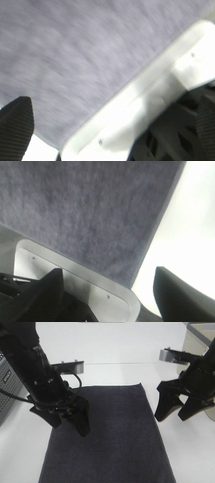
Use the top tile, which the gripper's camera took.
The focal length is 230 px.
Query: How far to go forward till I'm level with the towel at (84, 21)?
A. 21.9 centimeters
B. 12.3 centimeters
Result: B. 12.3 centimeters
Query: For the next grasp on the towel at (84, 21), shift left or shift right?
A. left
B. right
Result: A. left
